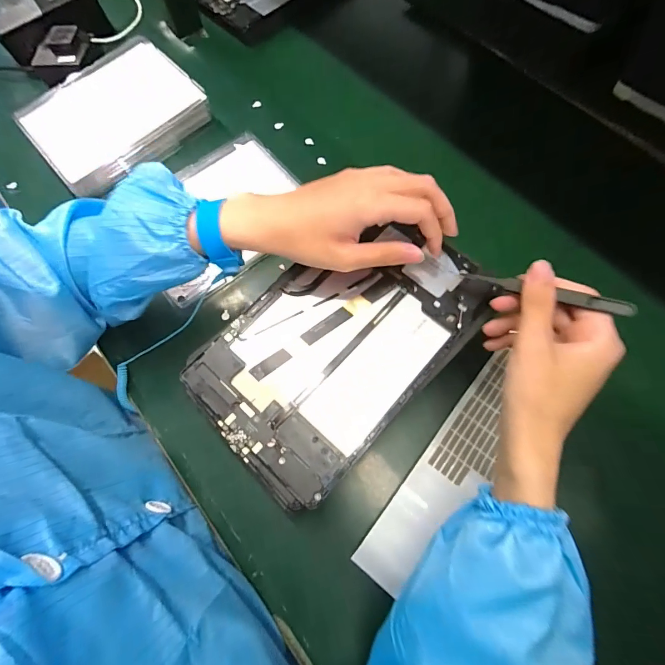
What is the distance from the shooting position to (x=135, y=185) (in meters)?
0.300

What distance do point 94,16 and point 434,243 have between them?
68.6cm

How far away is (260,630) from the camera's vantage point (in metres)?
0.267

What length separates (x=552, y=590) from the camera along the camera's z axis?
0.226 meters

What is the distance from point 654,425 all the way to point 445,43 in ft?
2.008

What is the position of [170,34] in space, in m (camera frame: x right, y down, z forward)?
(-0.256, -0.471, 0.602)

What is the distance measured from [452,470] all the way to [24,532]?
31.6 cm

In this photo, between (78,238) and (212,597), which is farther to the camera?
(78,238)

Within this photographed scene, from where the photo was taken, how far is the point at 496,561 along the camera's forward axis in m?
0.235

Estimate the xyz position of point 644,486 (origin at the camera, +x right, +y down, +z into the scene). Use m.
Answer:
(0.314, 0.156, 0.385)

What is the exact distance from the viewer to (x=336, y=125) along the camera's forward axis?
1.923 ft

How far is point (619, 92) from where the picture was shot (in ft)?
1.662

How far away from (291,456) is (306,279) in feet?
0.489

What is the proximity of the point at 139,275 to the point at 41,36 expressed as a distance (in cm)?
55.6

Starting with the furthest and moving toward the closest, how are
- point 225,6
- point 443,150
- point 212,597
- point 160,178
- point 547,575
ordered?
point 225,6, point 443,150, point 160,178, point 212,597, point 547,575

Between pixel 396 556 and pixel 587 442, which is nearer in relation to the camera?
pixel 396 556

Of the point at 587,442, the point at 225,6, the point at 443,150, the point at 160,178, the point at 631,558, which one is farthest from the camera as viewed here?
the point at 225,6

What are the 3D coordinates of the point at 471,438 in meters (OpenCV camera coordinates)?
(0.137, 0.104, 0.377)

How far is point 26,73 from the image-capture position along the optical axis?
0.587 m

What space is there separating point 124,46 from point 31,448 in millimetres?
602

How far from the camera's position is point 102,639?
0.184 m

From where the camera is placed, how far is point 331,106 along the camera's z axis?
1.943 ft

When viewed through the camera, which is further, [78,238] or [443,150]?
[443,150]
